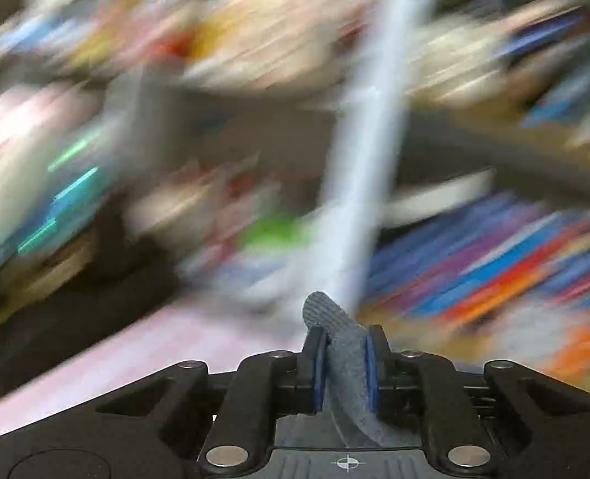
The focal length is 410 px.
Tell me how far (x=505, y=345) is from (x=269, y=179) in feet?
1.41

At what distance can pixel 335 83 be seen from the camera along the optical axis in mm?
498

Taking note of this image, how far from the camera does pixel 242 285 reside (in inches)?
23.11

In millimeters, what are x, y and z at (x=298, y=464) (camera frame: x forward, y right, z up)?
(59, 0, -36)

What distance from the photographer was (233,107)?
26.42 inches

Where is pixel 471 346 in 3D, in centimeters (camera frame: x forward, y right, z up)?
(46.1, 21.4, -13.3)

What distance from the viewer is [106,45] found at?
60.8cm

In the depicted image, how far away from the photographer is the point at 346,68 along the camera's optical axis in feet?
1.58

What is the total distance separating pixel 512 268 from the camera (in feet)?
1.58

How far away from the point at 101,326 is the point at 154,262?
0.12 metres

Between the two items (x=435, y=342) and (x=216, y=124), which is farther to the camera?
(x=216, y=124)

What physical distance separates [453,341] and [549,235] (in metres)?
0.19

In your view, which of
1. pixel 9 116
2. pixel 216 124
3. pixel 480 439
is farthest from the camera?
pixel 216 124

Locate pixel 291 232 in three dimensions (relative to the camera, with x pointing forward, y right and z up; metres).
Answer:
(0.560, -0.004, 0.010)

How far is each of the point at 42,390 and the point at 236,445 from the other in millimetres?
303

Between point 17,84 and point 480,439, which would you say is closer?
point 480,439

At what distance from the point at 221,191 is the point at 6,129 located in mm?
392

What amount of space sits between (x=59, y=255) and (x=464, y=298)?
49.0 cm

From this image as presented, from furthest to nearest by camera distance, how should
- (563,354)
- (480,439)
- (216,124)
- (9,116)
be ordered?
(216,124) > (563,354) > (9,116) > (480,439)

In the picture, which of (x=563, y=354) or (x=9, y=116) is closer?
(x=9, y=116)

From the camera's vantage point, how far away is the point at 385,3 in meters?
0.40

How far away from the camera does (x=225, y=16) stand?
0.50 meters

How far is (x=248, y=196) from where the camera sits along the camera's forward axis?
0.67 m
